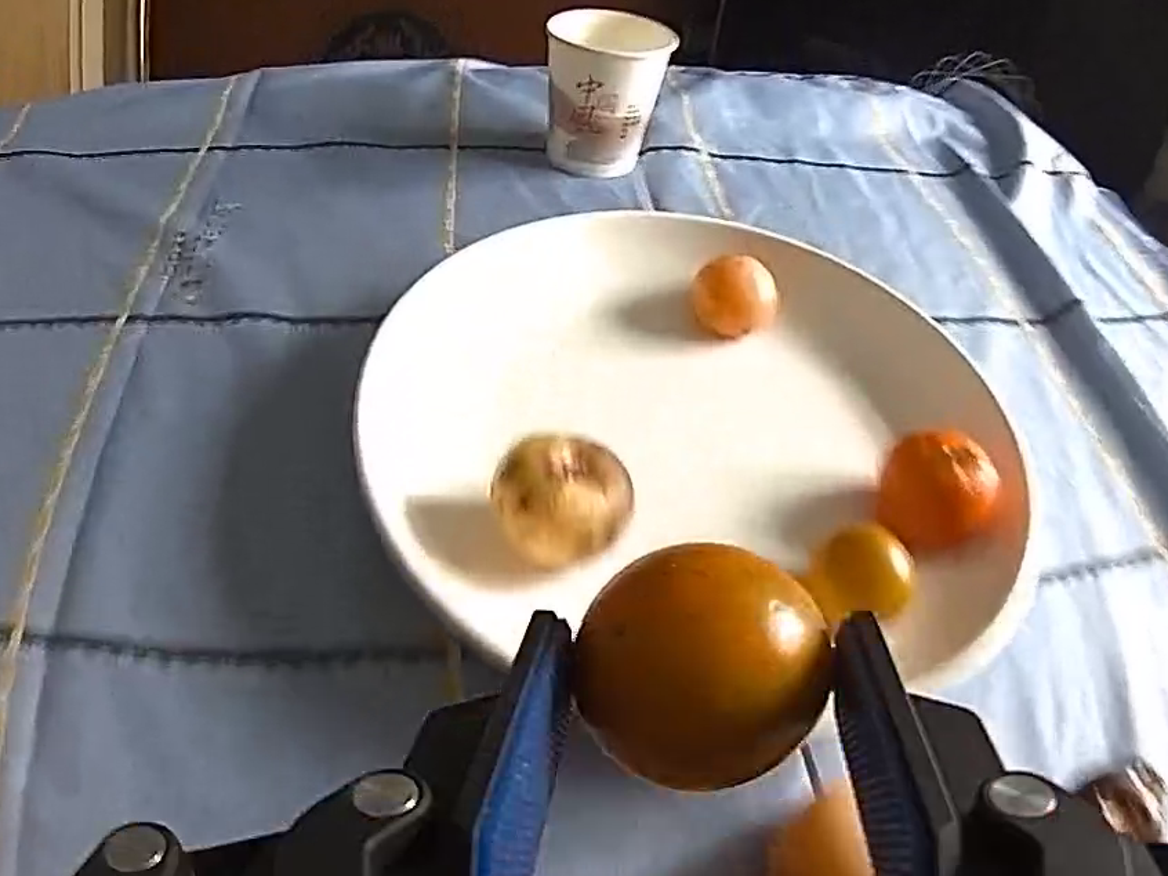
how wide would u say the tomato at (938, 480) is 4.6 centimetres.
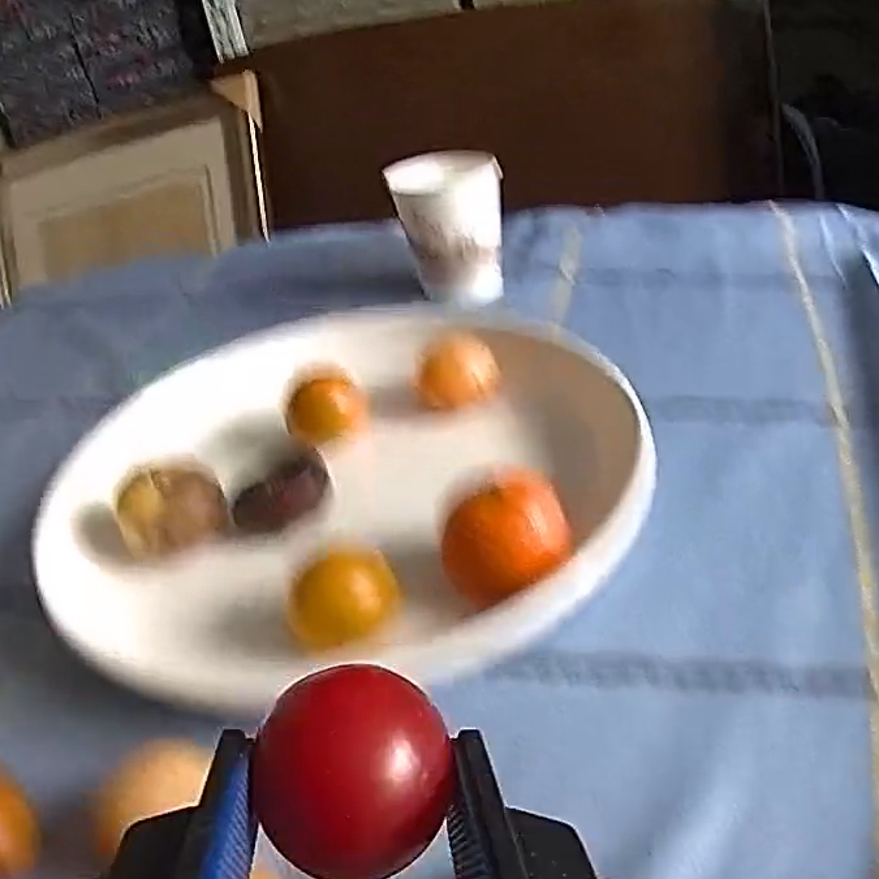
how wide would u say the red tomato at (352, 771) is 3.0 centimetres.
